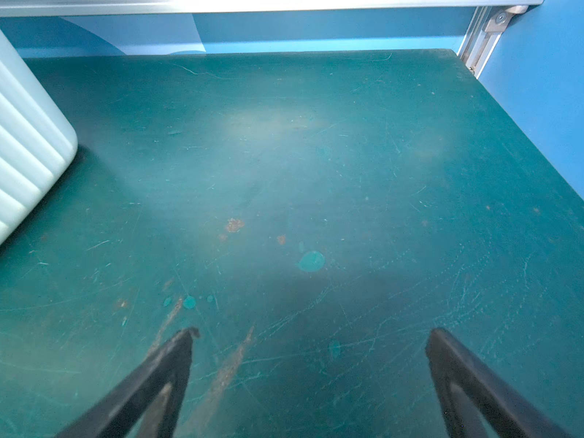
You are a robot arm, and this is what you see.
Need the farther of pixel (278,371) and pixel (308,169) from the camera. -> pixel (308,169)
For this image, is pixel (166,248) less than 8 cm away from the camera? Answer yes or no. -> no
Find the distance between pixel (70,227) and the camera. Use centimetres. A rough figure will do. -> approx. 21 cm
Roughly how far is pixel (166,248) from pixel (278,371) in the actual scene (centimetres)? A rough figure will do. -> approx. 12 cm
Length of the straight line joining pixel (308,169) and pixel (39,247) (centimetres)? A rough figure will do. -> approx. 22 cm
